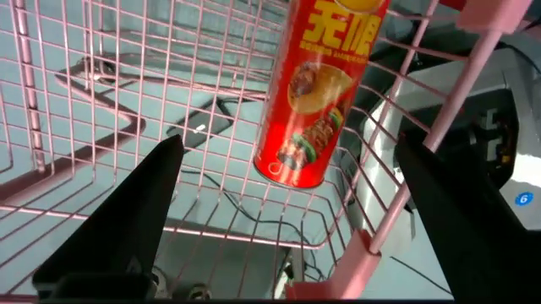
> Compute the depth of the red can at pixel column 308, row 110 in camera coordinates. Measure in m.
0.202 m
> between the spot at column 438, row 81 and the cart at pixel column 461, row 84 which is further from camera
the spot at column 438, row 81
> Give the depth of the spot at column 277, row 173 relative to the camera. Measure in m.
0.227 m
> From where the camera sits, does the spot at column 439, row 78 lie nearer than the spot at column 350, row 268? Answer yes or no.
no
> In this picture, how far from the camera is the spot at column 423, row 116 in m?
0.691 m
